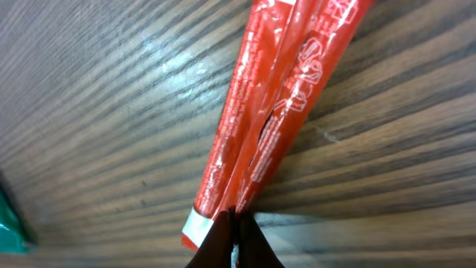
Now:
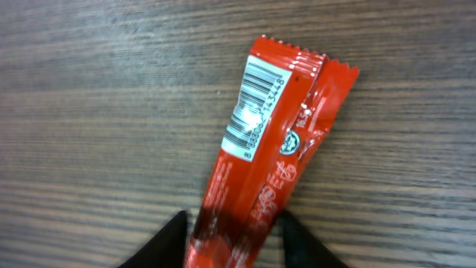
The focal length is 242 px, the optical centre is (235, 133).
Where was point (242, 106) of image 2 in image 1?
out of view
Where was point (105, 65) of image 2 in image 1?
out of view
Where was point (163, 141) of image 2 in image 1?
[46, 40]
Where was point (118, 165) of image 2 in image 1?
[38, 81]
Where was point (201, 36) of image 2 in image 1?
out of view
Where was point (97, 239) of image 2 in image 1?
[59, 158]
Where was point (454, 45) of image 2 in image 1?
out of view
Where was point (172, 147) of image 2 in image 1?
[52, 40]
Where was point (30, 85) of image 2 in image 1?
out of view
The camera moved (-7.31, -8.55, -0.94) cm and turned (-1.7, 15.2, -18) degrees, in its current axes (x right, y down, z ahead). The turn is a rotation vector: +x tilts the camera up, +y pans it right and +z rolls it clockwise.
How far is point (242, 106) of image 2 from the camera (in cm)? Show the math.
In image 1: out of view, so can't triangulate
Depth by eye ≈ 7.9 cm
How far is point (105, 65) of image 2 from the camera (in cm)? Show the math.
In image 1: out of view, so can't triangulate
Depth by eye ≈ 9.9 cm
